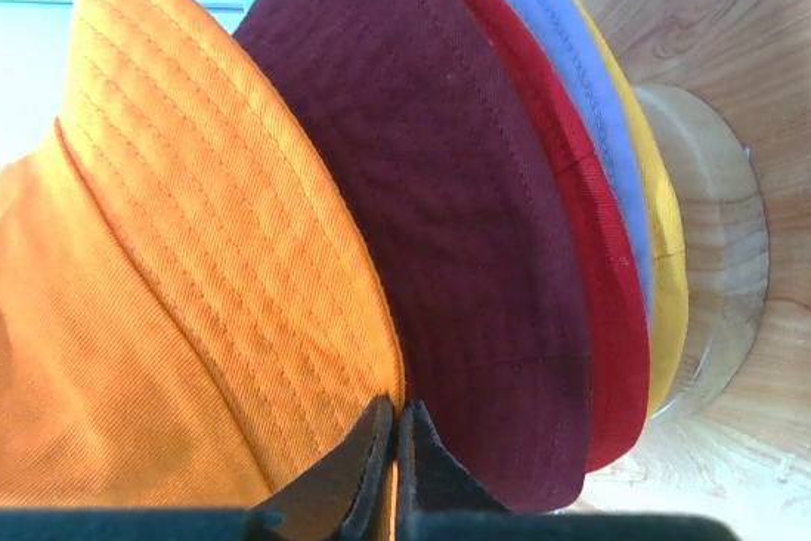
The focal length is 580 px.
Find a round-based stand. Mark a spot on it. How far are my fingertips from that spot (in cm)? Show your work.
Where the fingertips would meet: at (399, 411), depth ≈ 14.9 cm
Round-based stand: at (705, 158), depth ≈ 20.7 cm
Ahead = object depth - fingertip depth = 20.7 - 14.9 = 5.8 cm
Right of the fingertips ≈ 10.8 cm
Down from the fingertips ≈ -8.4 cm
Total distance = √(ahead² + right² + down²) = √(5.8² + 10.8² + (-8.4)²) = 14.9 cm
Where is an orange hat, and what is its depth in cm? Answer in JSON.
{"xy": [173, 325], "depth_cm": 15.1}
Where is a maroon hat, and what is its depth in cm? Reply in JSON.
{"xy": [387, 73], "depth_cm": 15.3}
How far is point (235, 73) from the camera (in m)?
0.13
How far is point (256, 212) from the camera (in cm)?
14.1
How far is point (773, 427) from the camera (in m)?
0.21
